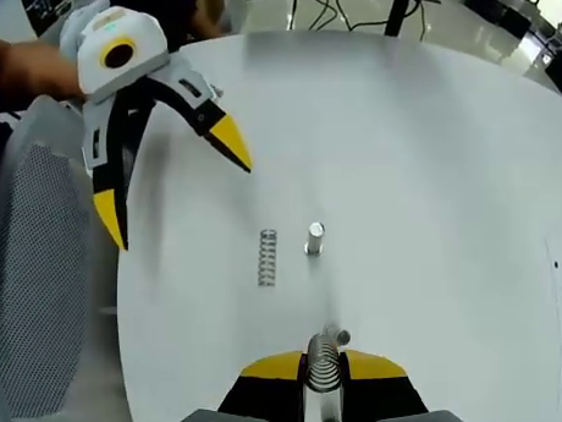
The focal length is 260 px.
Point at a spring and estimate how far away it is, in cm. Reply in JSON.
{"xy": [268, 247], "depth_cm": 24.3}
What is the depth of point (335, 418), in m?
0.197
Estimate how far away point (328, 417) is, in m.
0.197
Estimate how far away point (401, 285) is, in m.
0.241
